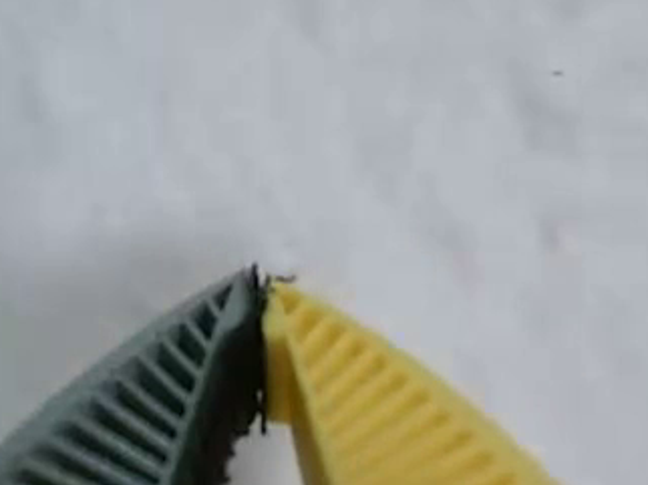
The spot at pixel (496, 290) is at a depth of five inches.
Looking through the camera, the spot at pixel (469, 127) is about five inches away.
As the crow flies, the spot at pixel (29, 411) to the spot at pixel (242, 373) is two inches.
Measured from the camera, the spot at pixel (29, 411) is six inches away.
From where the picture was taken, the spot at pixel (548, 103) is about five inches away.
The distance separating the spot at pixel (224, 335) and the spot at pixel (469, 127) is roughly two inches.
